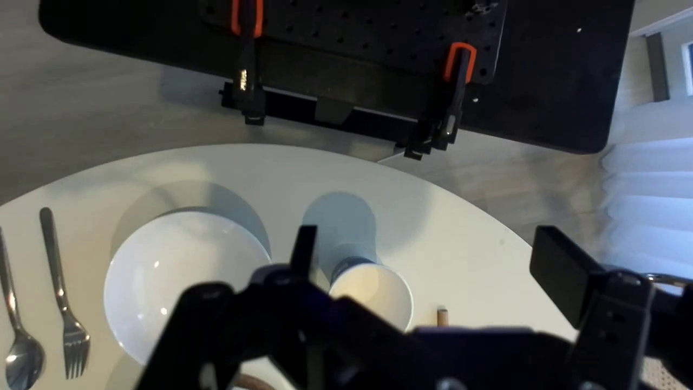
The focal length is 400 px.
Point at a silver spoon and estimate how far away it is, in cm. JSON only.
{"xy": [23, 361], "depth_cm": 45.2}
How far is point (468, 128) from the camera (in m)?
0.442
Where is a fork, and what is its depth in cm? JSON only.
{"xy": [76, 336], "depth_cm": 46.5}
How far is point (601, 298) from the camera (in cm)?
9.9
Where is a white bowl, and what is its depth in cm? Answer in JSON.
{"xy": [191, 248], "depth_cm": 46.5}
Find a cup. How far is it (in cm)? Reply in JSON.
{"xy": [366, 282], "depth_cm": 50.4}
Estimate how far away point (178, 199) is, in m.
0.470
